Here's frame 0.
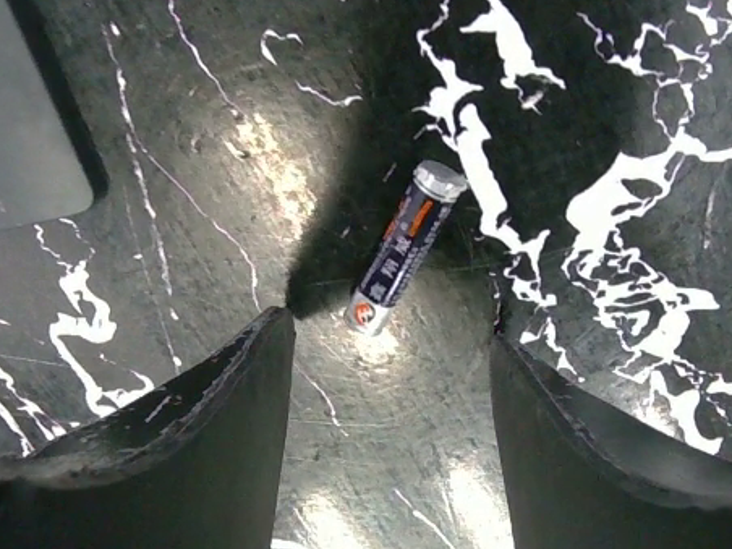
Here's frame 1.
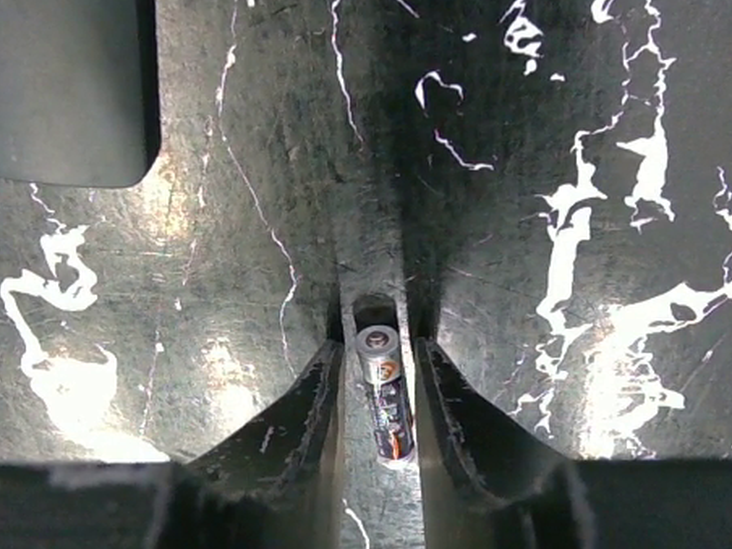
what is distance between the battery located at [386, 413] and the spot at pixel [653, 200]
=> 7.7 centimetres
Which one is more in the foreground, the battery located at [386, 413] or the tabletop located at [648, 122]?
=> the tabletop
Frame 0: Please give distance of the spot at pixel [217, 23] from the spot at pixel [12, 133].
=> 5.2 centimetres
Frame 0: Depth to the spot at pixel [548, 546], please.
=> 9.3 centimetres
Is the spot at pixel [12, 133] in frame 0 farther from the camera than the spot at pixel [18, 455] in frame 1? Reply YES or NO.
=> NO
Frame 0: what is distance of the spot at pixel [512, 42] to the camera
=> 12.1 centimetres
